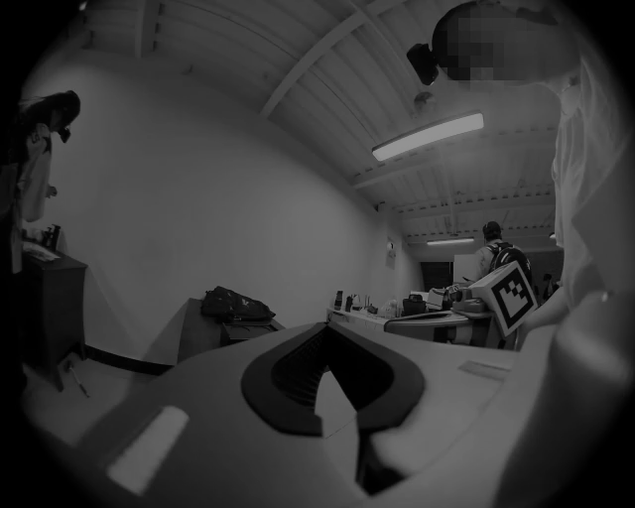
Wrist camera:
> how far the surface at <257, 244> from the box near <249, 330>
0.90 meters
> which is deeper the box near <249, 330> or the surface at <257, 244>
the surface at <257, 244>
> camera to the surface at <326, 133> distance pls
1.65 meters
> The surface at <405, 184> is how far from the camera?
2.31 meters
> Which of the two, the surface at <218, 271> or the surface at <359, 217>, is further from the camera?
the surface at <359, 217>
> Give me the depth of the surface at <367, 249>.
2.67 meters
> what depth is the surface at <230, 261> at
1.15 meters
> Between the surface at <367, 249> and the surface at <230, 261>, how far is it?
2.23 meters
